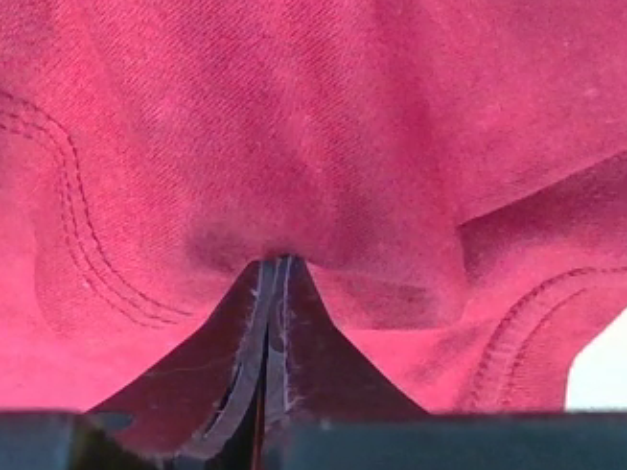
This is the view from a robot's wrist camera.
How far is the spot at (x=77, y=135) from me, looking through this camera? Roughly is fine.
roughly 0.15m
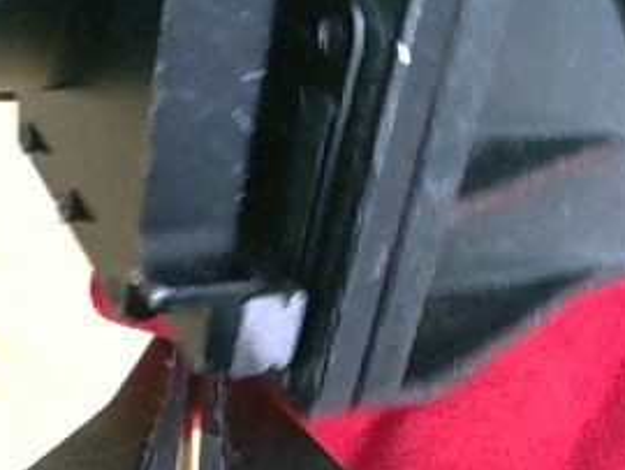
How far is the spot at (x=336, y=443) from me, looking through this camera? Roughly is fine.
roughly 0.21m
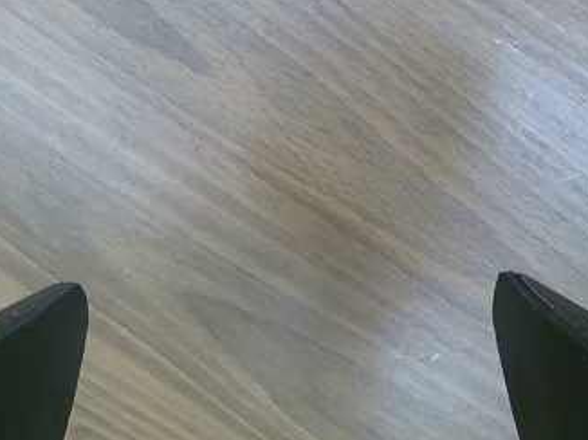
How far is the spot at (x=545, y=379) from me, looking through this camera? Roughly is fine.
roughly 0.12m
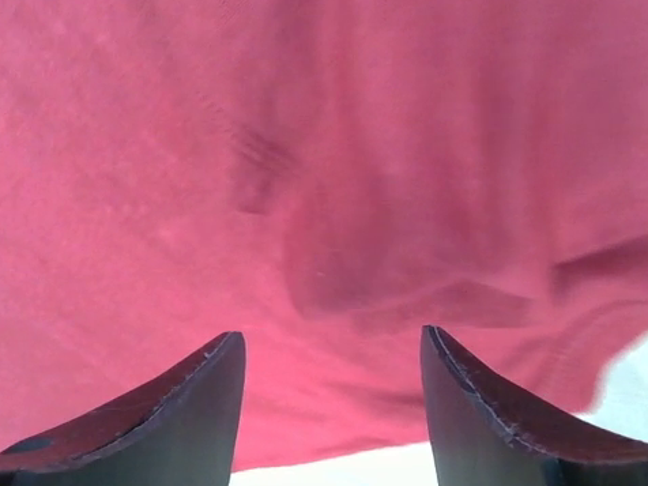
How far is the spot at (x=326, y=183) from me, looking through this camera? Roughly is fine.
roughly 0.18m
